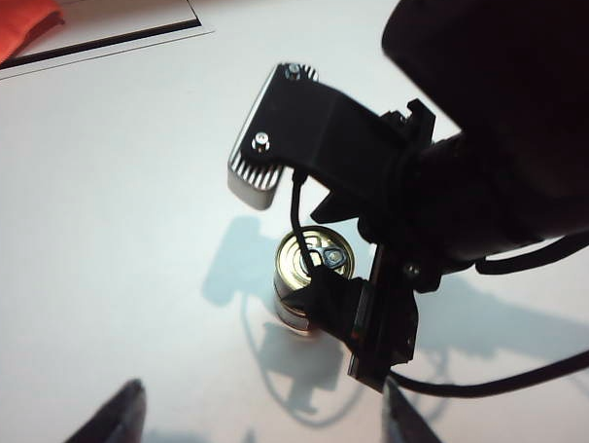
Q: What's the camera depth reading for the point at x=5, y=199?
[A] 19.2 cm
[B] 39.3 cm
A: [B] 39.3 cm
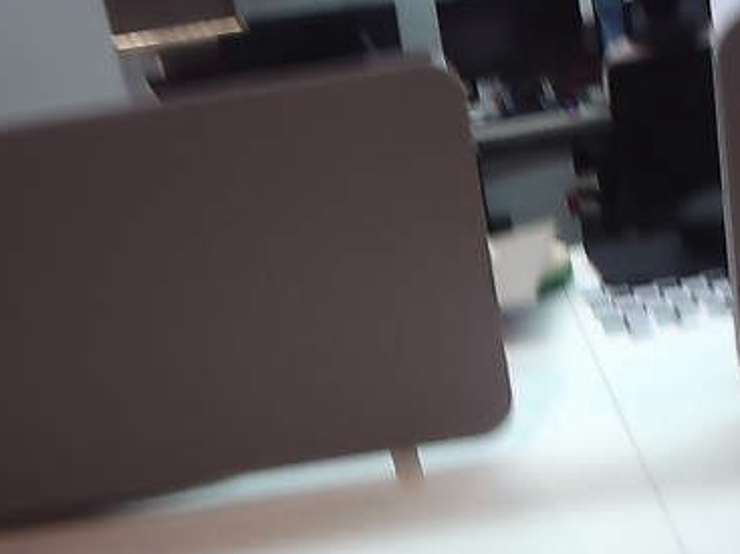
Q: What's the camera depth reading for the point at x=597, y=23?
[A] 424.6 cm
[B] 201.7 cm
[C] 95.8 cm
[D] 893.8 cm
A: [A] 424.6 cm
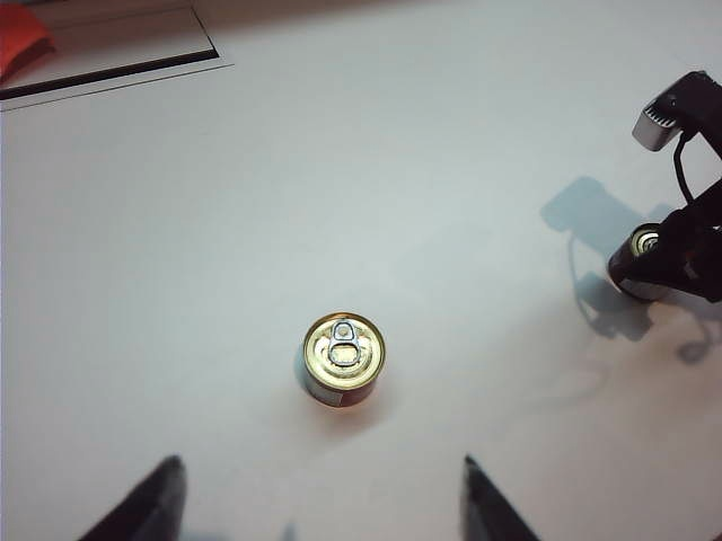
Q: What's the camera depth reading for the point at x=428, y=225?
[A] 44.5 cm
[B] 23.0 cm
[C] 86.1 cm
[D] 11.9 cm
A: [A] 44.5 cm
